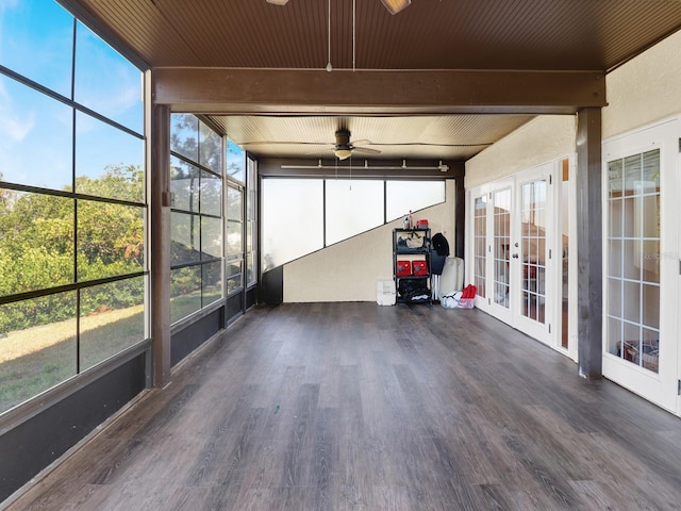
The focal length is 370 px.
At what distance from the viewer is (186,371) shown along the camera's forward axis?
349cm

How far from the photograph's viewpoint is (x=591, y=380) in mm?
3188

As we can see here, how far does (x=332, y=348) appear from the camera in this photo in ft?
13.6

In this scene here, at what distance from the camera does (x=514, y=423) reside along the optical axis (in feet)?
8.05

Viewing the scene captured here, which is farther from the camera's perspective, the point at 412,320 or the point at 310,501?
the point at 412,320

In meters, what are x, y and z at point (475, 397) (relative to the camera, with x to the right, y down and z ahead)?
(1.05, 1.10, 2.84)

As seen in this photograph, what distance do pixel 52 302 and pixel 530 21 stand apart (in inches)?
135

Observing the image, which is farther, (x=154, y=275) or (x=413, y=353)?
(x=413, y=353)

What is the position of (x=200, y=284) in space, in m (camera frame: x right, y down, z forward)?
(-1.61, 0.34, 4.21)

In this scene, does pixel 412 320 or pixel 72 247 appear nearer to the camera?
pixel 72 247

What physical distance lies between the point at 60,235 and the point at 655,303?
407 cm

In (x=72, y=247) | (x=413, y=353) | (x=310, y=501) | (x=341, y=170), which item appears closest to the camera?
(x=310, y=501)

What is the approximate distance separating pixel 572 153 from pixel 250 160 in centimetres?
484

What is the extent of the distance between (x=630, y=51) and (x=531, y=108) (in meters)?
0.74

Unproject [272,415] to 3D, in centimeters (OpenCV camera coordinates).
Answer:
(-48, 113, 258)

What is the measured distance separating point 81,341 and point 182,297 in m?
1.46

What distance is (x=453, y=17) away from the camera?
7.80ft

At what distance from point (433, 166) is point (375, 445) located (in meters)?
5.72

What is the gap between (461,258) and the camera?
7012 millimetres

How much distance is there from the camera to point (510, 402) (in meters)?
2.75

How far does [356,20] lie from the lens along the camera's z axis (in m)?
2.43

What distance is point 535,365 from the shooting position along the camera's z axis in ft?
11.7

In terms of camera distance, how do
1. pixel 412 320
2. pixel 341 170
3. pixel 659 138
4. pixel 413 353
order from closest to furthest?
pixel 659 138
pixel 413 353
pixel 412 320
pixel 341 170
